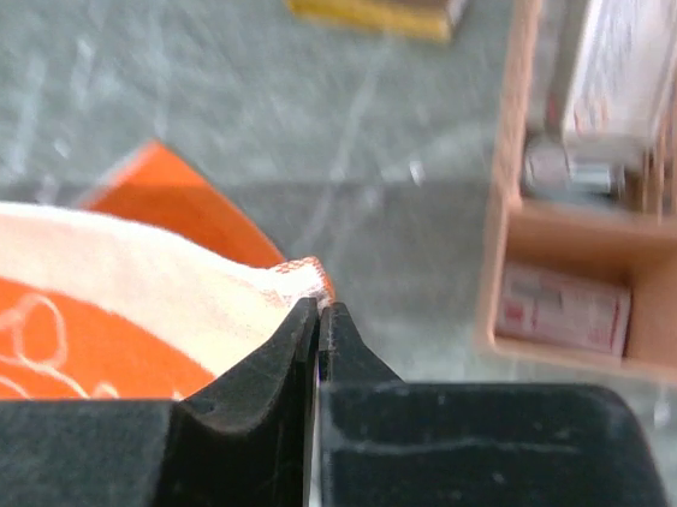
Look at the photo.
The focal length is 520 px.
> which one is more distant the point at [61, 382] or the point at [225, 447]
the point at [61, 382]
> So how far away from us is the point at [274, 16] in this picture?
~38.0 centimetres
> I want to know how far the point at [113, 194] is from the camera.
~36.4 centimetres
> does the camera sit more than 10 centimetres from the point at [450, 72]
yep
